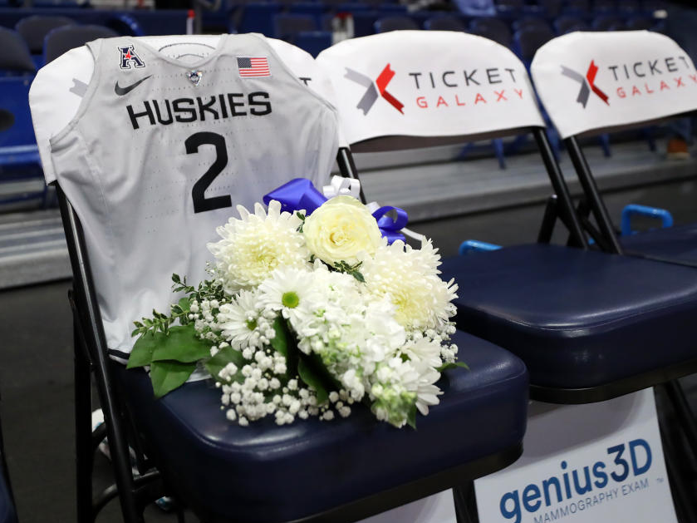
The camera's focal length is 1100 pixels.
[request] Tell me the distance between the point at x=95, y=95 and the white chair back cover @ x=427, y=89. Use m.
[reply] 0.75 m
[request] Give the depth of the point at x=120, y=123 relative to the camera. Use m.
[reply] 1.60 m
[request] I'd like to know the distance between the point at x=94, y=75 and the blue ribbon @ x=316, y=199. Use m.
[reply] 0.38 m
[request] Between the bouquet of white flowers @ x=307, y=320 and the white basketball jersey @ x=180, y=161, how far is it, in m?
[reply] 0.46 m
[request] I want to know how far the blue ribbon is from the camera. Use m.
[reply] 1.51 m
[request] Find the distance between the white chair back cover @ x=427, y=89 and the camera. Use m.
[reply] 2.10 m
[request] Between the blue stadium seat @ x=323, y=442 and the white basketball jersey @ x=180, y=161, how much farther out is the latter, in m?
[reply] 0.38 m
